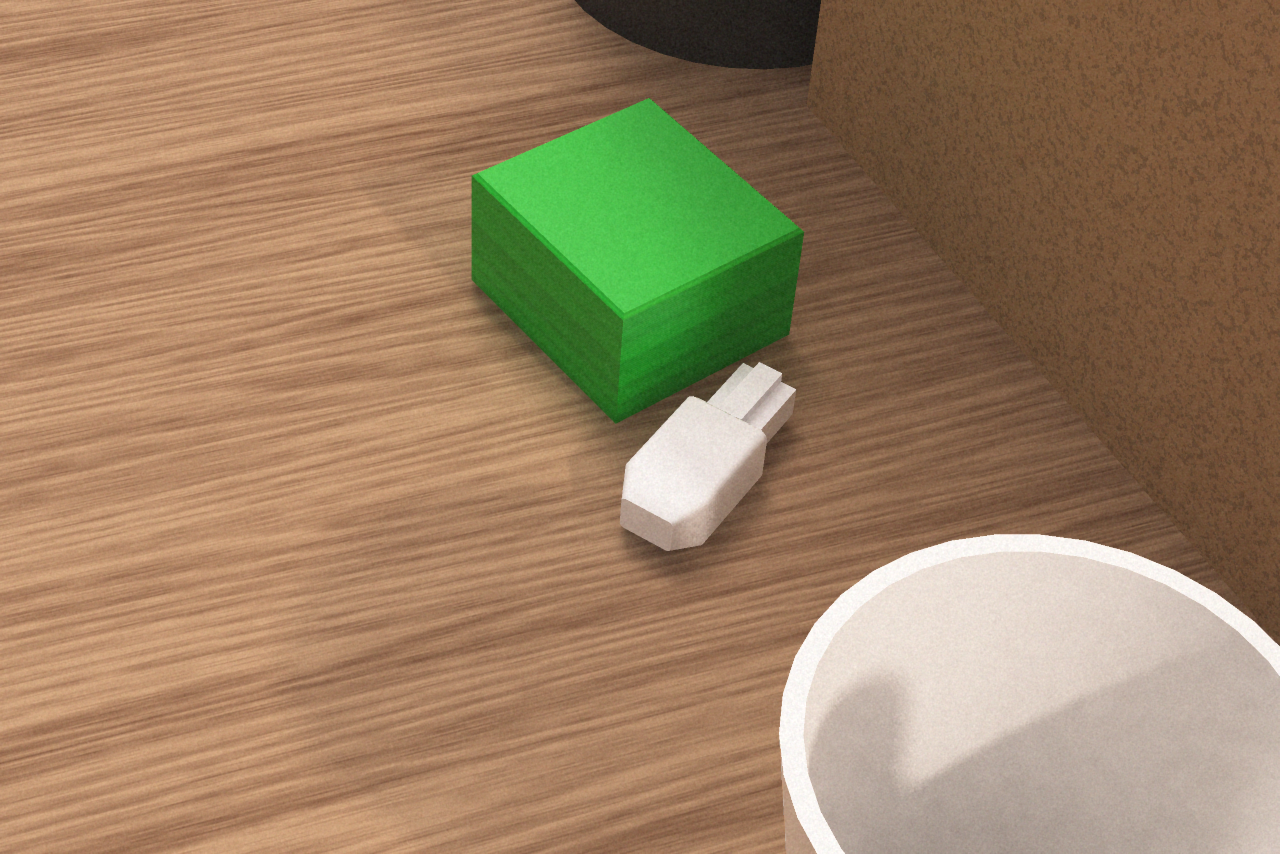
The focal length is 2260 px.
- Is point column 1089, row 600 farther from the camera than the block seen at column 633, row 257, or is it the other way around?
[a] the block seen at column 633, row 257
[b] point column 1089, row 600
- [a] the block seen at column 633, row 257
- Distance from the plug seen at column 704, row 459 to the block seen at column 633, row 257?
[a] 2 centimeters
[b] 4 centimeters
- [b] 4 centimeters
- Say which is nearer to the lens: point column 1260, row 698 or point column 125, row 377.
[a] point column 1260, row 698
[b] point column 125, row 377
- [a] point column 1260, row 698
